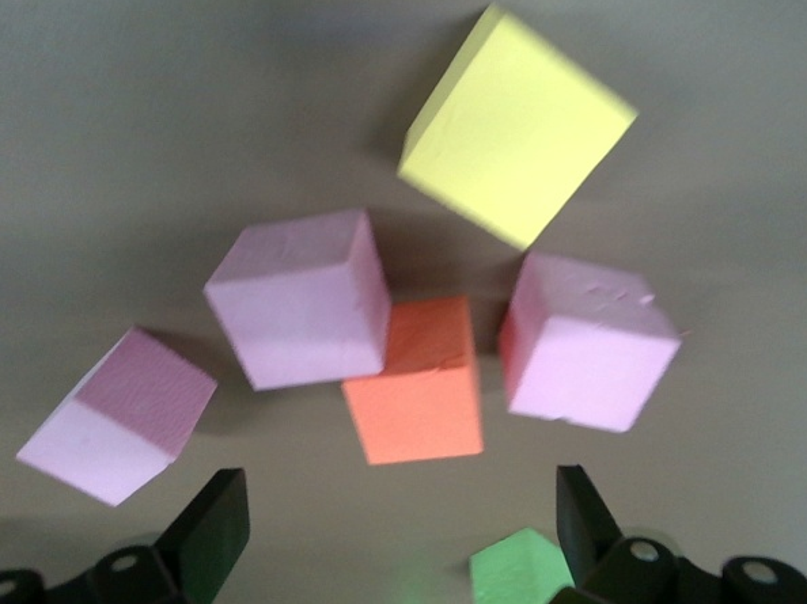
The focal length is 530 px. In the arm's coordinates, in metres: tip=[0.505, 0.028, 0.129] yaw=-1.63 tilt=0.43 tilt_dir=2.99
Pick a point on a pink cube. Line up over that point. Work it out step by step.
Pink cube: at (587, 344)
Going straight down, the gripper lands at: (425, 261)
Error right in the image ~ 0.075 m
Error up in the image ~ -0.008 m
Image right, in the arm's axes = (cos(yaw), sin(yaw)) = (cos(-1.63), sin(-1.63)) = (-0.059, -0.998)
Image up, in the arm's axes = (-sin(yaw), cos(yaw)) = (0.998, -0.059)
Move = error right * image right + error up * image up = 0.075 * (-0.059, -0.998) + (-0.008) * (0.998, -0.059) = (-0.012, -0.074) m
New position = tip + move = (0.505, 0.028) + (-0.012, -0.074) = (0.493, -0.046) m
Length of the move = sqrt((-0.012)**2 + (-0.074)**2) = 0.075 m
Lined up before moving (within 0.02 m)? 0.075 >= 0.02, so no
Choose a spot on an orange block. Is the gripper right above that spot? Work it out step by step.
Orange block: at (415, 411)
Going straight down, the gripper lands at: (425, 261)
Error right in the image ~ -0.002 m
Error up in the image ~ -0.049 m
Image right, in the arm's axes = (cos(yaw), sin(yaw)) = (cos(-1.63), sin(-1.63)) = (-0.059, -0.998)
Image up, in the arm's axes = (-sin(yaw), cos(yaw)) = (0.998, -0.059)
Move = error right * image right + error up * image up = -0.002 * (-0.059, -0.998) + (-0.049) * (0.998, -0.059) = (-0.049, 0.005) m
New position = tip + move = (0.505, 0.028) + (-0.049, 0.005) = (0.456, 0.033) m
Length of the move = sqrt((-0.049)**2 + 0.005**2) = 0.049 m
Lined up (within 0.02 m)? 0.049 >= 0.02, so no
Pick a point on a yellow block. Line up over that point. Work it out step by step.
Yellow block: at (514, 126)
Going straight down, the gripper lands at: (425, 261)
Error right in the image ~ 0.035 m
Error up in the image ~ 0.087 m
Image right, in the arm's axes = (cos(yaw), sin(yaw)) = (cos(-1.63), sin(-1.63)) = (-0.059, -0.998)
Image up, in the arm's axes = (-sin(yaw), cos(yaw)) = (0.998, -0.059)
Move = error right * image right + error up * image up = 0.035 * (-0.059, -0.998) + 0.087 * (0.998, -0.059) = (0.085, -0.040) m
New position = tip + move = (0.505, 0.028) + (0.085, -0.040) = (0.590, -0.012) m
Length of the move = sqrt(0.085**2 + (-0.040)**2) = 0.094 m
Lined up before moving (within 0.02 m)? 0.094 >= 0.02, so no
